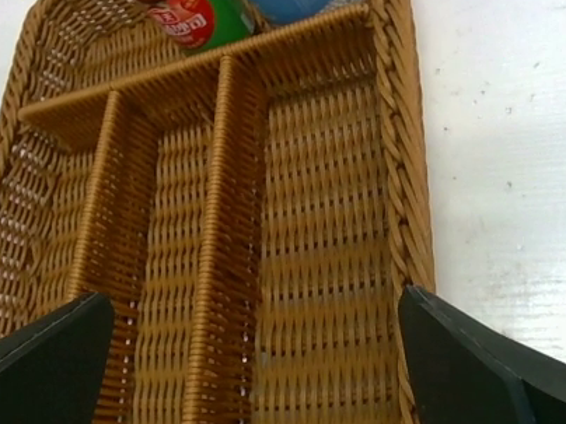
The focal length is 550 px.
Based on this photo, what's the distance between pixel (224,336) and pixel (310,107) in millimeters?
155 millimetres
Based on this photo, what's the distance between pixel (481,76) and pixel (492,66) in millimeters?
8 millimetres
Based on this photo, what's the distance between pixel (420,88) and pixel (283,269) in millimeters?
132 millimetres
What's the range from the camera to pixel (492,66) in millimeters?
311 millimetres
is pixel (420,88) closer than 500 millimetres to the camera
yes
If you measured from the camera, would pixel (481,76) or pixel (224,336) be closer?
pixel (224,336)
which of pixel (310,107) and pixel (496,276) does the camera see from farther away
pixel (310,107)
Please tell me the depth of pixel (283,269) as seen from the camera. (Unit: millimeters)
303 millimetres
